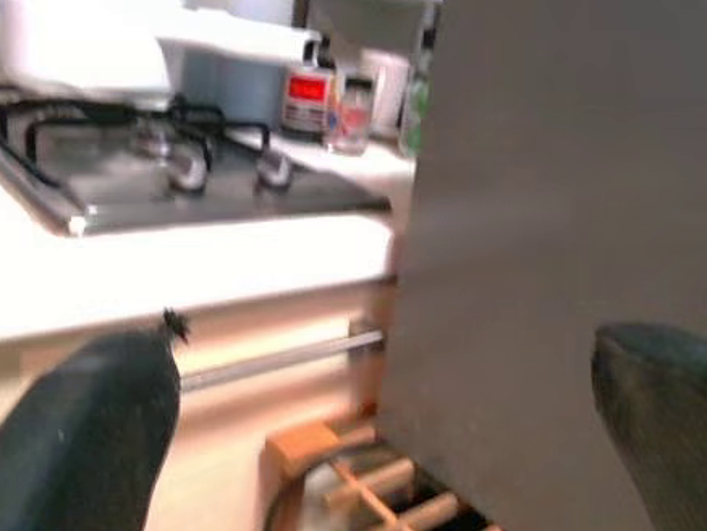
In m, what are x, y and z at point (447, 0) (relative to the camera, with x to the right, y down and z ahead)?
(0.062, -0.175, 0.440)

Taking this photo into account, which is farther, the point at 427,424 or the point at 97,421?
the point at 427,424

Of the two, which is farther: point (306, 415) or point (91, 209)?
point (306, 415)

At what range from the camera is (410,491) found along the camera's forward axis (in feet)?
1.663

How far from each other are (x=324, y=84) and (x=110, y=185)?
42.1cm

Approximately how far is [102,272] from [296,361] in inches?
6.71

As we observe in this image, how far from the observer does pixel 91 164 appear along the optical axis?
527 mm

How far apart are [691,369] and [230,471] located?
1.566ft

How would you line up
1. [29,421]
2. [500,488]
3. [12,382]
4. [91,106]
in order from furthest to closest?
[91,106] → [500,488] → [12,382] → [29,421]

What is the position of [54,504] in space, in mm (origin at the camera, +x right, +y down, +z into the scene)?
(-28, 22, 59)

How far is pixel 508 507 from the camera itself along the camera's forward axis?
0.443 metres

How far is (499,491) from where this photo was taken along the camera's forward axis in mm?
448

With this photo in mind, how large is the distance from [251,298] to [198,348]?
50mm

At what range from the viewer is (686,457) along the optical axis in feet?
0.256

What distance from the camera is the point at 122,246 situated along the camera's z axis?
1.351 feet

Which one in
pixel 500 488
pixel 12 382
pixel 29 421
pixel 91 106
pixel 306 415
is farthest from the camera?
pixel 91 106

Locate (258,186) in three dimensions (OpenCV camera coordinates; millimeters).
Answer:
(-79, -65, 548)

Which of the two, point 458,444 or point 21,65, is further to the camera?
point 21,65

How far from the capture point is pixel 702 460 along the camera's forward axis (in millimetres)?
75

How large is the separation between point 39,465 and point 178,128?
62.6 centimetres

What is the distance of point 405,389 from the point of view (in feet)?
1.659

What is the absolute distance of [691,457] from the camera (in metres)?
0.077
